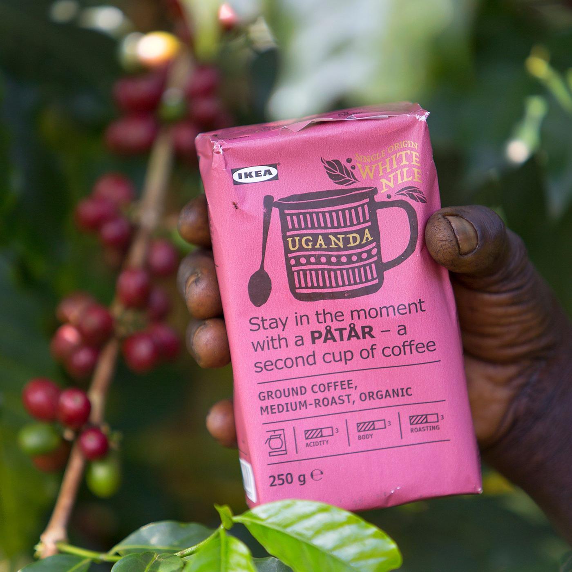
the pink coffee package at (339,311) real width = 8cm
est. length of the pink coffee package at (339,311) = 13cm
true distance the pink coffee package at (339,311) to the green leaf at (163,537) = 10cm
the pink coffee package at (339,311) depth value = 31cm
